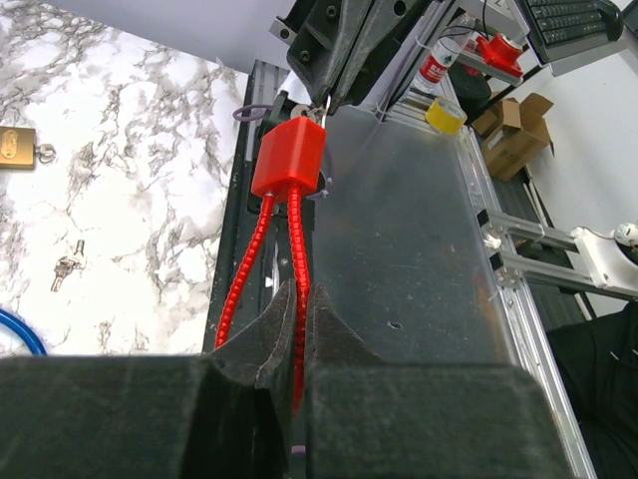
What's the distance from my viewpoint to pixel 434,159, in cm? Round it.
90 cm.
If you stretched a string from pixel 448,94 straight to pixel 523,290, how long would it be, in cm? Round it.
62 cm.
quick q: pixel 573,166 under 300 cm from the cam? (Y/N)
Y.
